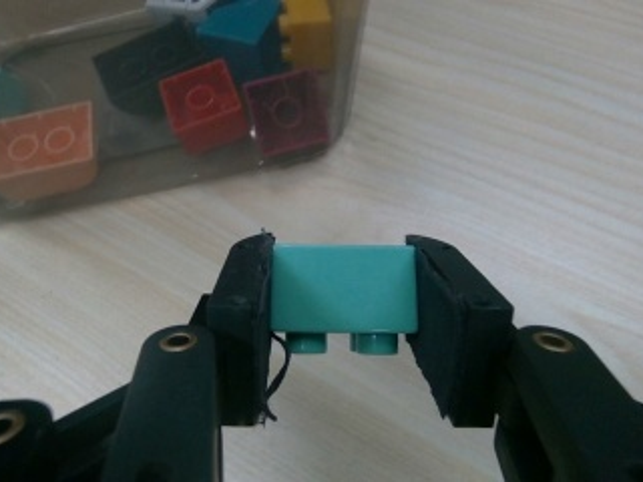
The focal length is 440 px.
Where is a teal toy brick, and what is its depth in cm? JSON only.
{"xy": [342, 286], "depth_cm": 9.2}
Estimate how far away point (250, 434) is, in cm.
16.3
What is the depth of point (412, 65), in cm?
22.7
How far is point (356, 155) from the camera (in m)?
0.21
